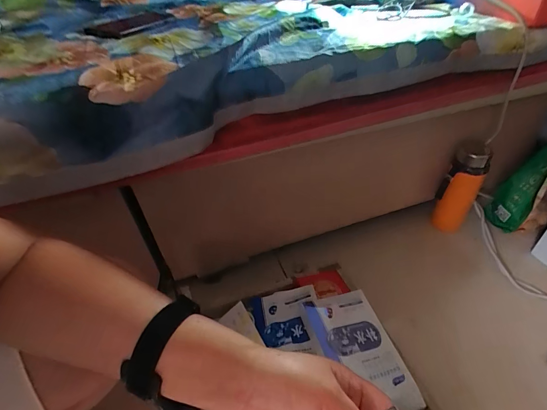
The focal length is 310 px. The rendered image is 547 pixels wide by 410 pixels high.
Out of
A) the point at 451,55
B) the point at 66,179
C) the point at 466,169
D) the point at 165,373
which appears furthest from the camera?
the point at 466,169

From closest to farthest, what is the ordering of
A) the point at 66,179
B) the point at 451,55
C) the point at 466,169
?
the point at 66,179 → the point at 451,55 → the point at 466,169

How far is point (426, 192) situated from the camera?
2.398ft

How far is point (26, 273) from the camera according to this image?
0.854 ft

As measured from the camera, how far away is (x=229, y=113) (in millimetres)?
421

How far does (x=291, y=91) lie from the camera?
0.43 meters

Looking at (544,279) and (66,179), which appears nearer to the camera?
(66,179)

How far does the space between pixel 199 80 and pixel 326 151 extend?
23.7cm

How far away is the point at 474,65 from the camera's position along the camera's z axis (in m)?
0.50

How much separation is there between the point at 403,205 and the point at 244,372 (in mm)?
627

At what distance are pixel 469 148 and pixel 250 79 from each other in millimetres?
528

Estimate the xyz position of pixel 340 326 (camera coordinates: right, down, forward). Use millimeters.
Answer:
(109, 197, 500)

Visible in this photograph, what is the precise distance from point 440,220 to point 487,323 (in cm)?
26.9

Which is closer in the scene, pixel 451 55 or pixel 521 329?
pixel 451 55

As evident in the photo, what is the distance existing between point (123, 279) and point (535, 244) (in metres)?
0.88

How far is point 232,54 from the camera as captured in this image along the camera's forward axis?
16.05 inches

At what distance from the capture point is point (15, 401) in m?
0.29

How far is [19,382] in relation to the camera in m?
0.29

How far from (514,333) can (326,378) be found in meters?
0.70

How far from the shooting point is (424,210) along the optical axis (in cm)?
79.7

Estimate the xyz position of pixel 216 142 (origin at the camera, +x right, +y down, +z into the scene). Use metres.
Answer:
(-0.077, -0.086, 0.437)

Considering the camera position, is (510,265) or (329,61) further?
(510,265)

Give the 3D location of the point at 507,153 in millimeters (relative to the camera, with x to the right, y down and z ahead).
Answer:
(646, -142, 816)
